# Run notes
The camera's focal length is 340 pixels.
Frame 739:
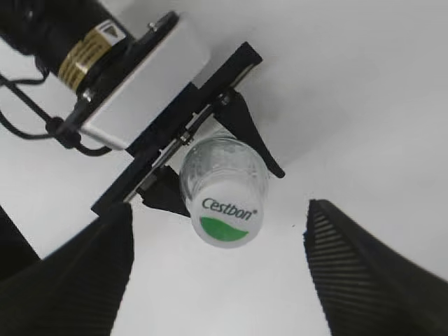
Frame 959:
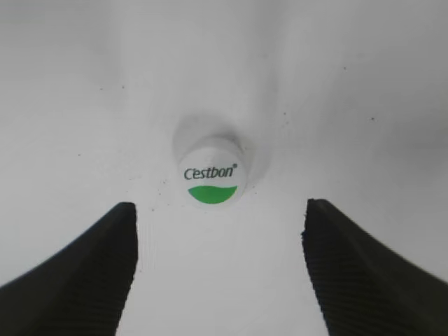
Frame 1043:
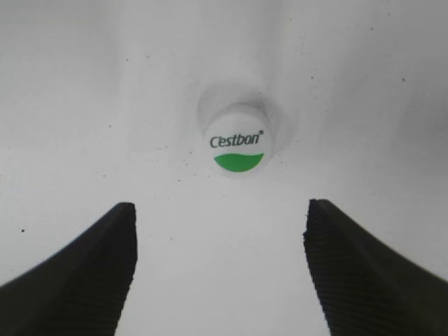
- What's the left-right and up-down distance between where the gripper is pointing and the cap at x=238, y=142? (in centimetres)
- 0.7 cm right / 2.4 cm up
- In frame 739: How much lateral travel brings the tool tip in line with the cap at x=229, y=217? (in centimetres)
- 0.3 cm right
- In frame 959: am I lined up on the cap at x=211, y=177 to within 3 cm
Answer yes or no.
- yes
